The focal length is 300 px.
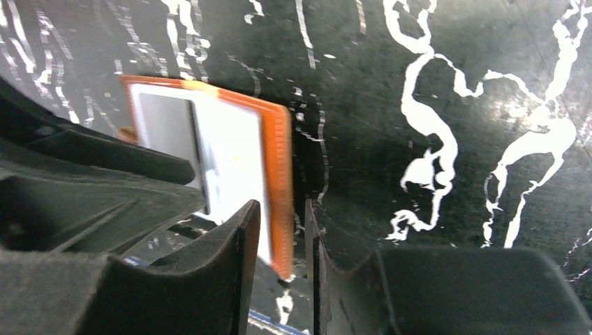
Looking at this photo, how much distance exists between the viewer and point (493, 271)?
32 mm

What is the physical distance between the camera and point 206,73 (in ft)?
0.614

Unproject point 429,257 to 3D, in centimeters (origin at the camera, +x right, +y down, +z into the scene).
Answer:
(1.5, 1.0, 3.3)

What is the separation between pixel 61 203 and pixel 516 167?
0.656 feet

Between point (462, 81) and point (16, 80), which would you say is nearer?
point (462, 81)

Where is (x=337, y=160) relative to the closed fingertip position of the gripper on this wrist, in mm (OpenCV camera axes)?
(31, -23, 19)

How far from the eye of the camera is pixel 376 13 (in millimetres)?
130

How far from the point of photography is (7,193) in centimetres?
12.3

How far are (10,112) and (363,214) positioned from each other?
0.187m

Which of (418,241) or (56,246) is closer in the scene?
(56,246)

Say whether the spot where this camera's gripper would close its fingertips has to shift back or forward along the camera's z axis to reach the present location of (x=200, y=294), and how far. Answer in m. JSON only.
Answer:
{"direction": "back", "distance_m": 0.095}

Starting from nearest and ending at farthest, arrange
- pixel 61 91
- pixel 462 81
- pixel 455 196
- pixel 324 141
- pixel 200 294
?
pixel 200 294, pixel 462 81, pixel 455 196, pixel 324 141, pixel 61 91

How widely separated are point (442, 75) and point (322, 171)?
0.256ft

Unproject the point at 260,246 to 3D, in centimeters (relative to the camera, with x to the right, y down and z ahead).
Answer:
(-2.1, 4.4, 17.6)

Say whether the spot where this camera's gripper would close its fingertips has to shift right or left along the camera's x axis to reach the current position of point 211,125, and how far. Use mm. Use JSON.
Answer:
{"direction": "left", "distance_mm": 42}

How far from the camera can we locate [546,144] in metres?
0.120

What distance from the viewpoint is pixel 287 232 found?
0.164m

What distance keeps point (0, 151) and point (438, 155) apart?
0.182 metres

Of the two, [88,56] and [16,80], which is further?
[16,80]

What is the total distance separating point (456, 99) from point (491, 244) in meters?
0.074

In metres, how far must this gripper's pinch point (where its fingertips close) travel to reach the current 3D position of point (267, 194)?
0.013

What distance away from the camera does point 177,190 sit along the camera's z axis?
0.160 meters

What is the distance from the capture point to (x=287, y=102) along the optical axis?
0.168 metres

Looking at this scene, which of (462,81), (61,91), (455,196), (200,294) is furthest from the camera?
(61,91)

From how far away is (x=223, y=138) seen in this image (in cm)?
17.1

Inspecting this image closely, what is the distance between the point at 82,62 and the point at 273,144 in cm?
20.6

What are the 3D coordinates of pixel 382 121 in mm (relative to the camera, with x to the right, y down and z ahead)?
(42, -24, 147)
